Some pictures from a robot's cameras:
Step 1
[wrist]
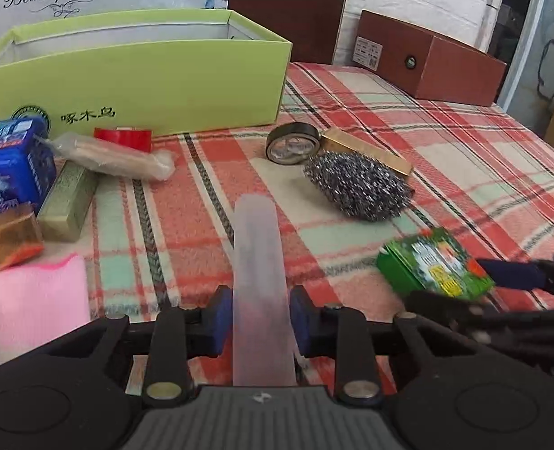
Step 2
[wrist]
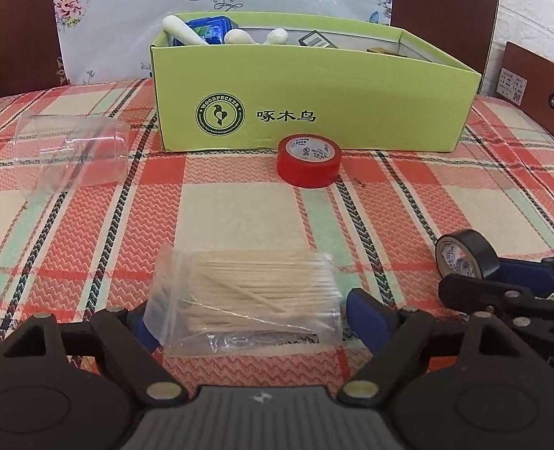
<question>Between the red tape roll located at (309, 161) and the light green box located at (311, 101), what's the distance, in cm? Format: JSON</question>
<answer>{"result_cm": 5.2}</answer>
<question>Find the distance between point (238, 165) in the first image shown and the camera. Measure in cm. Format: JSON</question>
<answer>{"result_cm": 25.9}</answer>
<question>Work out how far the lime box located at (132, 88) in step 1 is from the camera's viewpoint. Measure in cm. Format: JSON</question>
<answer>{"result_cm": 22.7}</answer>
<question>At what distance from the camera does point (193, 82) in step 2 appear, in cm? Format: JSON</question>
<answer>{"result_cm": 21.1}</answer>
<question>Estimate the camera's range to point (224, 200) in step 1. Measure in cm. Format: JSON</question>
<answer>{"result_cm": 22.6}</answer>
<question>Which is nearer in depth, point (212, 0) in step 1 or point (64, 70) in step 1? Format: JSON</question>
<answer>{"result": "point (64, 70) in step 1"}</answer>
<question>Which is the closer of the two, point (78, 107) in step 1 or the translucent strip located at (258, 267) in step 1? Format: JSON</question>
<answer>{"result": "translucent strip located at (258, 267) in step 1"}</answer>
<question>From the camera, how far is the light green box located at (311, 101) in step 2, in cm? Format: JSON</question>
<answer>{"result_cm": 23.7}</answer>
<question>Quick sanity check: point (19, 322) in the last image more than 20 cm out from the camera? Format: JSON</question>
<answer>{"result": false}</answer>
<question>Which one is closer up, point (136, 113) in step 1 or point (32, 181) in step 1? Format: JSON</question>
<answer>{"result": "point (32, 181) in step 1"}</answer>
